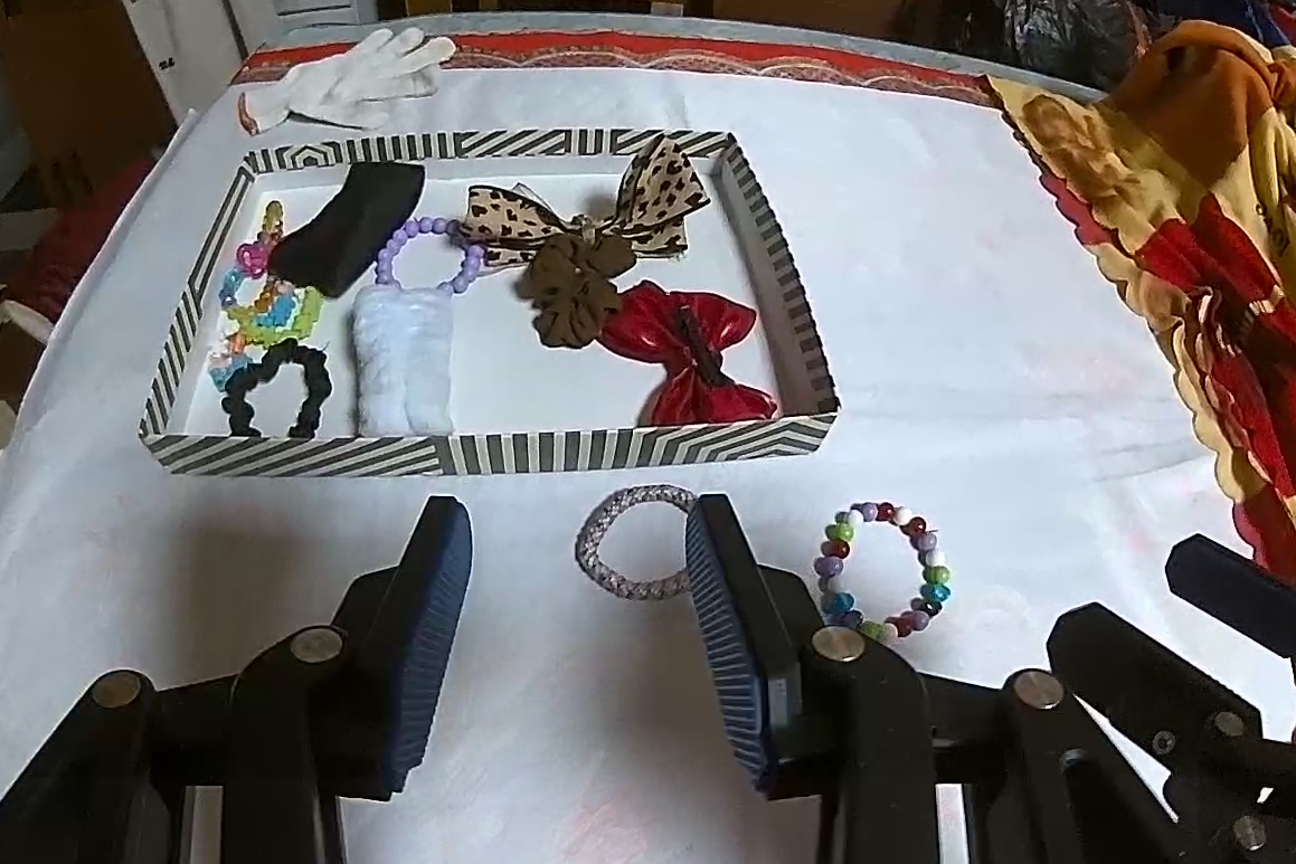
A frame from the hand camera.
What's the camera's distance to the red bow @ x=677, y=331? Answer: 0.352 m
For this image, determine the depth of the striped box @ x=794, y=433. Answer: 0.302 m
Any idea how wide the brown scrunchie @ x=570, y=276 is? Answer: 0.048 m
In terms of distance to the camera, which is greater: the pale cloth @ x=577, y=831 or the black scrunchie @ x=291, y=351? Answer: the black scrunchie
